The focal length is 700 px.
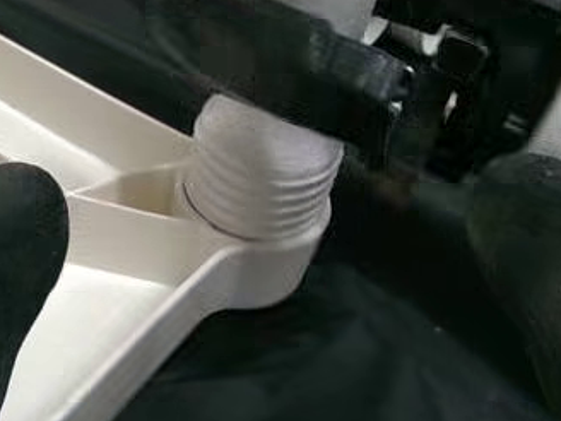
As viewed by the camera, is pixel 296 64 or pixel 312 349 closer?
pixel 296 64

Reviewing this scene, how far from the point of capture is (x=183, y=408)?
0.190 m

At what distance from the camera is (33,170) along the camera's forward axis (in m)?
0.092

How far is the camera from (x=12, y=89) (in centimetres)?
25.3

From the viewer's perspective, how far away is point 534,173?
0.294 feet

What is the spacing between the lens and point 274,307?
0.226 m

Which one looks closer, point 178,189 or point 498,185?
point 498,185

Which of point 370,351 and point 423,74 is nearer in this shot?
point 423,74

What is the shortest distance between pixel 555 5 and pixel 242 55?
7.7 cm

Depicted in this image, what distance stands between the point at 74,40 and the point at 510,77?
0.639 feet

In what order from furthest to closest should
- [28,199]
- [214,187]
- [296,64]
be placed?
[214,187] → [296,64] → [28,199]

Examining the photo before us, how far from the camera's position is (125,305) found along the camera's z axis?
0.199m

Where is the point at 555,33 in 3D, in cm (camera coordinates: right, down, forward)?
(6.6, -4.3, 16.9)

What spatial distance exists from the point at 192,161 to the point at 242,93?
4.2 cm

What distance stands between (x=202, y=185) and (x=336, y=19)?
0.063 metres

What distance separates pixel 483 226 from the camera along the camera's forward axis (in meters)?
0.098

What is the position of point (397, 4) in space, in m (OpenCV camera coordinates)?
(0.033, -0.058, 0.192)

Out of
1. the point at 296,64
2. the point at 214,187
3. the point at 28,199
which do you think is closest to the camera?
the point at 28,199

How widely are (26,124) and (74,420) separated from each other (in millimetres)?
135

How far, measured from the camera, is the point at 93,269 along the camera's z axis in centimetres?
20.4

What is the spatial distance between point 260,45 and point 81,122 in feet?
0.358

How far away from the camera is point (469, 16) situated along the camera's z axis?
174 millimetres

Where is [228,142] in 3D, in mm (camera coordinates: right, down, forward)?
(-15, -19, 193)
